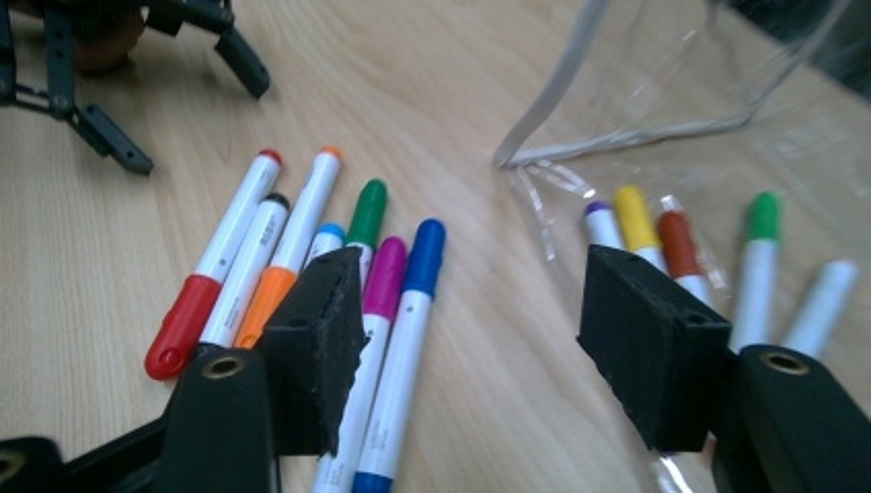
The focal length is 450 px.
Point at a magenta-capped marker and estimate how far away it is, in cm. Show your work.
Location: (391, 257)
Endpoints: (370, 274), (402, 281)
Apparent span = sqrt((402 - 370)^2 + (281 - 274)^2) = 33 px
Physical span: about 1.6 cm
Depth = focal length * physical span / apparent span = 450 * 1.6 / 33 = 21.8 cm
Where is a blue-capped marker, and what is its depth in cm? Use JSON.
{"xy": [385, 432], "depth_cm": 17.8}
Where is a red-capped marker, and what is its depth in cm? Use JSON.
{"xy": [173, 344], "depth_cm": 18.9}
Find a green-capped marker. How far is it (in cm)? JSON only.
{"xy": [364, 231], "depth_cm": 23.0}
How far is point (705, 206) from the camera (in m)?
0.282
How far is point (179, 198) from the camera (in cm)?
25.0
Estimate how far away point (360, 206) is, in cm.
23.9
